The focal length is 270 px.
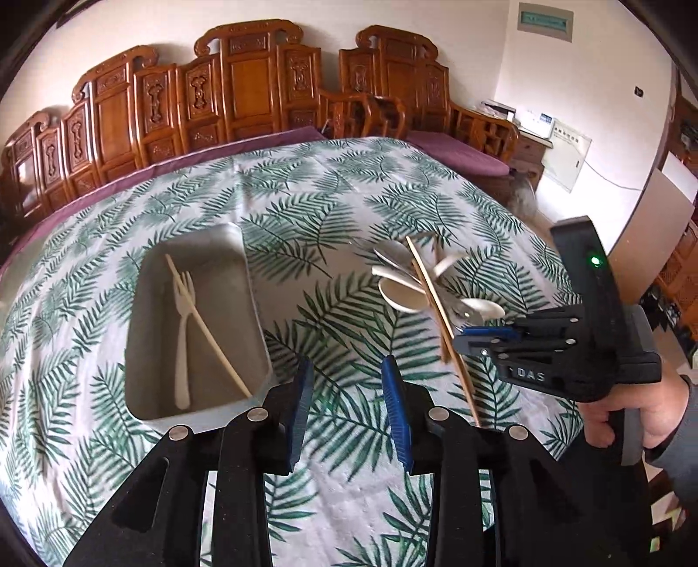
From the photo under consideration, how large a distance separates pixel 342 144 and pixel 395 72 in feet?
3.172

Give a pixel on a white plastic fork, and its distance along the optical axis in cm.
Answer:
(182, 332), 22.9 cm

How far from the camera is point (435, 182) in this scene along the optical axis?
516 millimetres

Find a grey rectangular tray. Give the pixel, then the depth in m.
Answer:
(144,340), 0.191 m

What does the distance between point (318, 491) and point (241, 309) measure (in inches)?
7.44

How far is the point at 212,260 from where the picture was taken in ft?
0.957

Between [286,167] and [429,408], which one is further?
[286,167]

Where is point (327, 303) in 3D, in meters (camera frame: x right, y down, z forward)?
(-0.022, 0.007, 0.277)

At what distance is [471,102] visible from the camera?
136.4cm

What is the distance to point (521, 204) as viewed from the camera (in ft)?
4.666

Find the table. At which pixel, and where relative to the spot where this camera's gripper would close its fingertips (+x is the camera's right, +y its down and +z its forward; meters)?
(349, 196), offset (0.002, -0.203, 0.301)

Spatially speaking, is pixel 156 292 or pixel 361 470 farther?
pixel 156 292

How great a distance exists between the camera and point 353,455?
0.179m

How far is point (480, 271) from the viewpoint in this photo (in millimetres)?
330

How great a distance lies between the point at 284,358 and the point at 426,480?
0.525 ft

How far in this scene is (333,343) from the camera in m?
0.246

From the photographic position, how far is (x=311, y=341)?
0.246 metres

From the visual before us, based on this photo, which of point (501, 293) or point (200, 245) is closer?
point (200, 245)

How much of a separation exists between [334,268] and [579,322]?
0.261 meters

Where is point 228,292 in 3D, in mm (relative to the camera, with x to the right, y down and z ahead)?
(-132, -5, 275)
